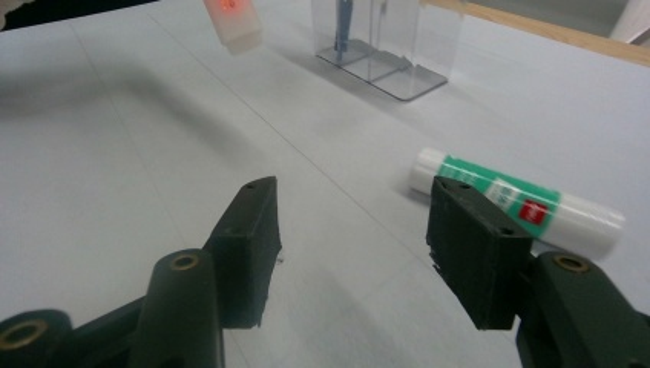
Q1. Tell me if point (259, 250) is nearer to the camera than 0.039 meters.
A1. no

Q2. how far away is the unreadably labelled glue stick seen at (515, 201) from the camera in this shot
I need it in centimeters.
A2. About 16.3 centimeters.

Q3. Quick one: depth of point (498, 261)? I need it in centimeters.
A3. About 6.8 centimeters from the camera.

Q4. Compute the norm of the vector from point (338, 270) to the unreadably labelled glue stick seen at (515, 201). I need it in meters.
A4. Approximately 0.094 meters.

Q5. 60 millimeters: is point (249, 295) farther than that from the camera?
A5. yes

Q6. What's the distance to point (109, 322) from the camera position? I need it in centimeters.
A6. Approximately 6.1 centimeters.

